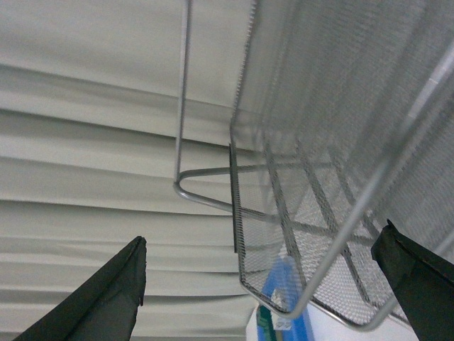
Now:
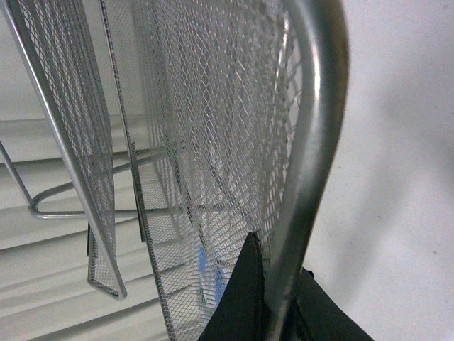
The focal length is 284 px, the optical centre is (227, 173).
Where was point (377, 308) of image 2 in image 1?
out of view
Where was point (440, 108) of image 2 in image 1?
out of view
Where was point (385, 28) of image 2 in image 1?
out of view
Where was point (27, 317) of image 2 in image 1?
hidden
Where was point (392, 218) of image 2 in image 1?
out of view
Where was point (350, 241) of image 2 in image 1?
out of view
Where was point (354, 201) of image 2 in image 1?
out of view
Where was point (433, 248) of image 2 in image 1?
out of view
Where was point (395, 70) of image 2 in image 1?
out of view
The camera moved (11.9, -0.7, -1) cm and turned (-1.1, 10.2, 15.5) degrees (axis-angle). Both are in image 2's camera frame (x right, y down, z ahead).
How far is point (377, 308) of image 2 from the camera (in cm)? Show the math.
Same point in image 1: out of view, so can't triangulate
Depth by eye ≈ 18.0 cm
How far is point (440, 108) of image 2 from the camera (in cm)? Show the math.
Same point in image 1: out of view, so can't triangulate
Depth by eye ≈ 12.2 cm
